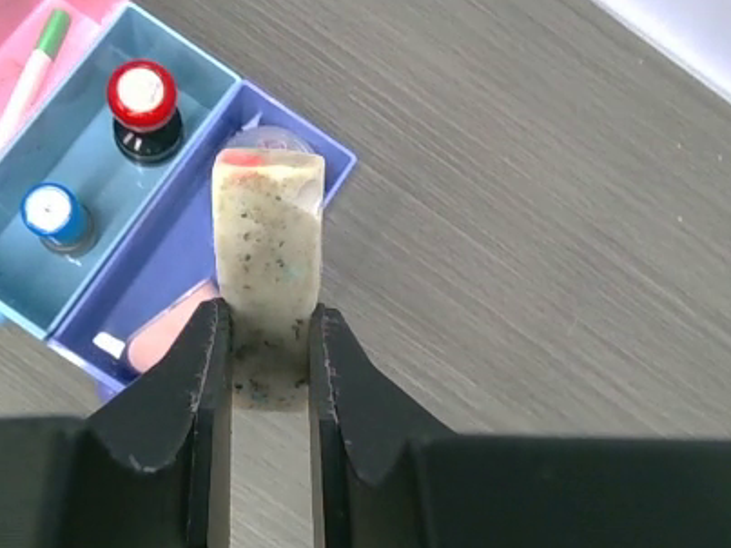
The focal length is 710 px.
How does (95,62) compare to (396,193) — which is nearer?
(95,62)

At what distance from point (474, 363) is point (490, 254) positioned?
2.74 inches

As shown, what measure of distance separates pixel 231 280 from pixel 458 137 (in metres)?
0.360

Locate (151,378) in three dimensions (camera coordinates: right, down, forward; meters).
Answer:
(-0.030, 0.015, 0.098)

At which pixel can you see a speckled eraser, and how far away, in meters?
(269, 245), 0.129 meters

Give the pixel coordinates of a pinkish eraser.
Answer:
(169, 327)

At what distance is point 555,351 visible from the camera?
0.463 metres

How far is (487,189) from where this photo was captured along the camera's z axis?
0.469m

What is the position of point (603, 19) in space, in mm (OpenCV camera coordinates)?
(166, -180, 509)

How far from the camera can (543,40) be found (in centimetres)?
49.5

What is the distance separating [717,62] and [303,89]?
0.287 meters

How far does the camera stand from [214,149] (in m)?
0.387

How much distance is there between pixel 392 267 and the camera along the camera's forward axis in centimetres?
44.6

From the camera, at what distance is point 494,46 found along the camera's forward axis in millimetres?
486

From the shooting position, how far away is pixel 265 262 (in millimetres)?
130

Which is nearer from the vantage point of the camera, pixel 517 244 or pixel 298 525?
pixel 298 525

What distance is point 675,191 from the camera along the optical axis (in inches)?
19.66

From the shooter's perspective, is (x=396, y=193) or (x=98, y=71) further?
(x=396, y=193)

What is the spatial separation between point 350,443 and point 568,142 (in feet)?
1.460
